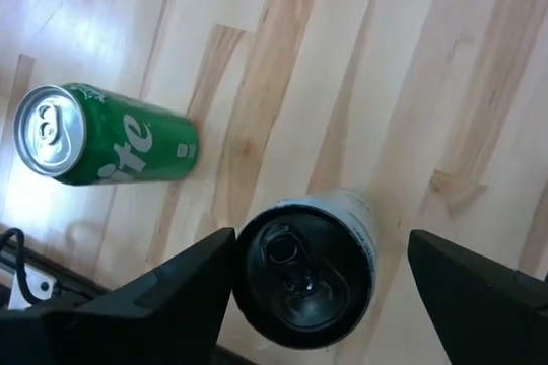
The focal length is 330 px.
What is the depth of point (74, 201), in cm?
34.3
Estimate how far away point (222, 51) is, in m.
0.294
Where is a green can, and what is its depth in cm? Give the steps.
Pixel: (98, 137)
Edges: (106, 90), (106, 184)
Size in the image = 184 - 90 = 94 px
Physical size ~ 5.9 cm
Depth = focal length * physical size / size in the image = 330 * 5.9 / 94 = 20.7 cm
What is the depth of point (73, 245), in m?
0.346
